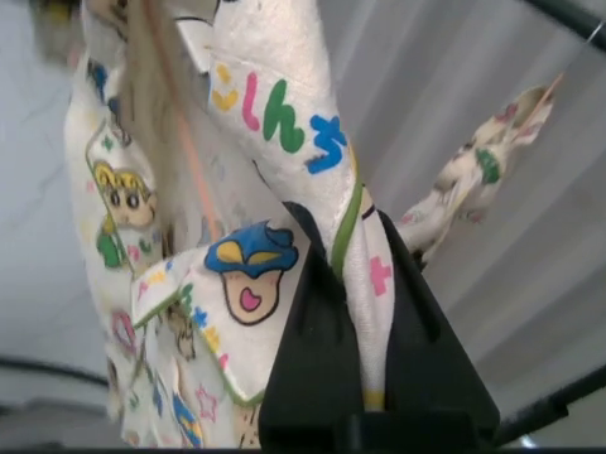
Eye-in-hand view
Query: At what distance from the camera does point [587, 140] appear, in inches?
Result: Roughly 37.7in
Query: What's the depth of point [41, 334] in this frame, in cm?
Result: Roughly 109.3cm
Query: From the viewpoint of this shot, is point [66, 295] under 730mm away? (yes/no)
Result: No
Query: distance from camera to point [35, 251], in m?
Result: Roughly 1.251m
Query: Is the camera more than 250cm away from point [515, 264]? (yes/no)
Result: No
